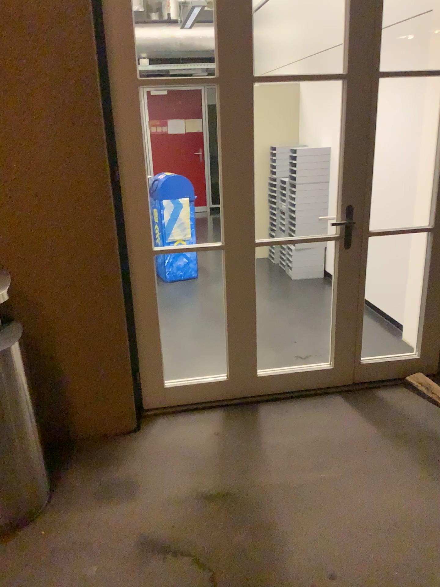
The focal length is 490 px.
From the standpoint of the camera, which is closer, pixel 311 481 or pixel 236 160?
pixel 311 481

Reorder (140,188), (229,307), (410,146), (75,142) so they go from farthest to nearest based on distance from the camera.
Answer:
(410,146) > (229,307) > (140,188) > (75,142)

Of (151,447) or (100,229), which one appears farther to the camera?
(151,447)

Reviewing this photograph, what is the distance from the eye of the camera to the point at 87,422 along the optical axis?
2.52 m

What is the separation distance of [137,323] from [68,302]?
44 centimetres

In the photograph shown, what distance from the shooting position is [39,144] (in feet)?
6.78

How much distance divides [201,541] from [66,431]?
39.7 inches

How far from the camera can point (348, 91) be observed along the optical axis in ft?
7.81

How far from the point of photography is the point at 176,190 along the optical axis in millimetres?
4930

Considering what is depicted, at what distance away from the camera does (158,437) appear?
251 cm

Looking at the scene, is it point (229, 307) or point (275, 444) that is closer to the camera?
point (275, 444)

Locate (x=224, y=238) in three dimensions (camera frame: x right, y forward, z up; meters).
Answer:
(0.03, 2.49, 0.25)

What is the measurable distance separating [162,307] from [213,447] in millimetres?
1871

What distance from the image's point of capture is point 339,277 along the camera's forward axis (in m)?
2.68

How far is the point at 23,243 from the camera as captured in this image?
7.17ft

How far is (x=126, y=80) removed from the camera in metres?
2.19

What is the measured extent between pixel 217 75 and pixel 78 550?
209cm

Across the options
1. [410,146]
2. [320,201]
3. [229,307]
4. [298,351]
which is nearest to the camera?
[229,307]

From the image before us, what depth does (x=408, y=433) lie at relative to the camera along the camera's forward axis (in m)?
2.42

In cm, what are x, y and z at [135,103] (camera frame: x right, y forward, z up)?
(-39, 226, 85)

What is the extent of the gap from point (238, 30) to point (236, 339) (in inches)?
59.9

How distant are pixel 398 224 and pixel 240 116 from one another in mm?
1727

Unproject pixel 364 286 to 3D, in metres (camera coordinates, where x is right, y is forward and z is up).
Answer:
(1.12, 3.78, 0.00)
